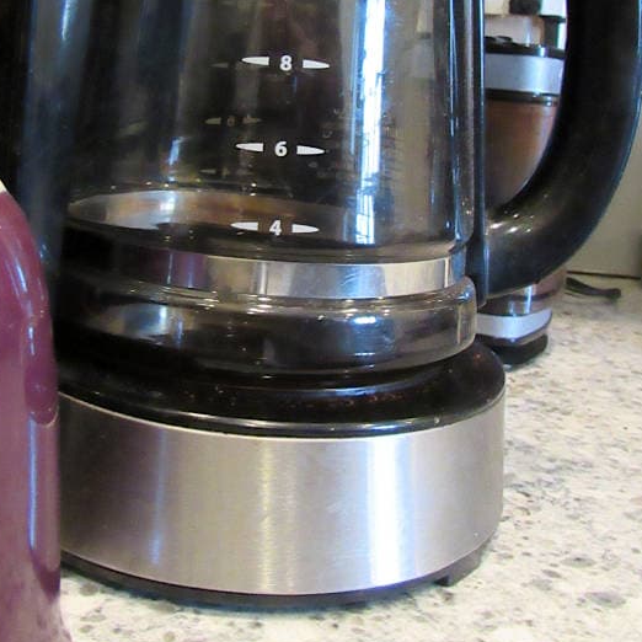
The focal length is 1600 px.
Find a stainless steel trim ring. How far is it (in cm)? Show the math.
Position in the image: (246, 268)
Edge pixels: (69, 213), (453, 283)
Apparent span = sqrt((453 - 69)^2 + (283 - 213)^2) = 390 px
Physical span ≈ 13.5 cm
Depth = focal length * physical span / apparent span = 1600 * 13.5 / 390 = 55.4 cm
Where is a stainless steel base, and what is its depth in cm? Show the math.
Position in the image: (276, 502)
Edge pixels: (62, 502), (501, 506)
Apparent span = sqrt((501 - 62)^2 + (506 - 502)^2) = 439 px
Physical span ≈ 14.5 cm
Depth = focal length * physical span / apparent span = 1600 * 14.5 / 439 = 52.8 cm
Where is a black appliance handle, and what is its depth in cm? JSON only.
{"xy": [590, 54], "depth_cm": 63.0}
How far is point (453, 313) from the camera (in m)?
0.580
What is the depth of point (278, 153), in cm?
57.8
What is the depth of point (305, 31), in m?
0.577
